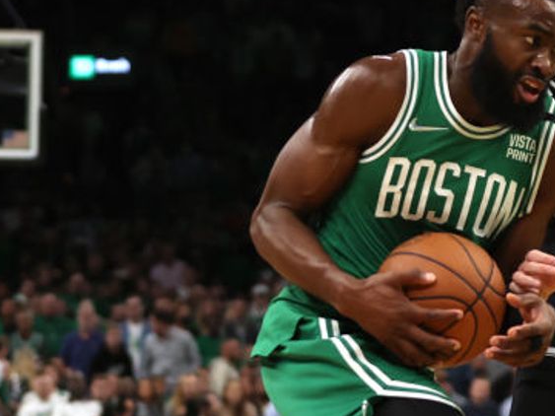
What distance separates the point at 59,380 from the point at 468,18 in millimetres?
13990

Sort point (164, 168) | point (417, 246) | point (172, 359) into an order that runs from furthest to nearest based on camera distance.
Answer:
point (164, 168) > point (172, 359) > point (417, 246)

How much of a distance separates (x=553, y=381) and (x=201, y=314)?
50.3ft

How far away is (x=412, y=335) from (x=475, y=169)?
1.57 ft

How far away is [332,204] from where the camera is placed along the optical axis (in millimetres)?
5137

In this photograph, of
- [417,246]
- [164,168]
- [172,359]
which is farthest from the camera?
[164,168]

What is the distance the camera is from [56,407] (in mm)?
18399

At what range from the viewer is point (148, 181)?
2608 centimetres

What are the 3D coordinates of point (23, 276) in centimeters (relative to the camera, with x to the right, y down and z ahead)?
(-271, 73, 2313)

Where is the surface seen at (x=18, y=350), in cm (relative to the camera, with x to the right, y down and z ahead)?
(-234, 129, 1956)

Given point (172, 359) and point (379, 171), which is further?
point (172, 359)

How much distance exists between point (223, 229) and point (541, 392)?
1940 cm

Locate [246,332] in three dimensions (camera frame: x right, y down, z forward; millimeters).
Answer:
(-292, 1192, 20764)

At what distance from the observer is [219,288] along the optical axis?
22398 mm

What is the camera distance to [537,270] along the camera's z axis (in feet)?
16.1

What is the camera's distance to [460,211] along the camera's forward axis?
506cm

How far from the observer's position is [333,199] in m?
5.13

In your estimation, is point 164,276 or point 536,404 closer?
point 536,404

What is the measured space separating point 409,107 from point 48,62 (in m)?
22.0

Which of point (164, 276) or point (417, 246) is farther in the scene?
point (164, 276)

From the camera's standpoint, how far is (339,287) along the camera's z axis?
4.84 meters

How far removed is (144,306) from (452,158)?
56.1 ft

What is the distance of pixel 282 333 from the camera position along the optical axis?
5.11m
